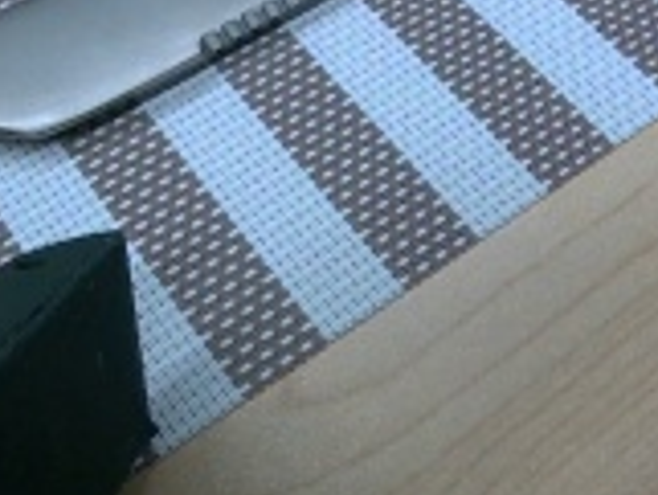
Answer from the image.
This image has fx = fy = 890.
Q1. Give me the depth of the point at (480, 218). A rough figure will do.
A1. The camera is 111 mm from the point at (480, 218).

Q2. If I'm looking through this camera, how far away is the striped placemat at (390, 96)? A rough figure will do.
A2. Somewhere near 121 mm.

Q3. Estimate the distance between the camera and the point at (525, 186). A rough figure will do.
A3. The depth is 113 mm.

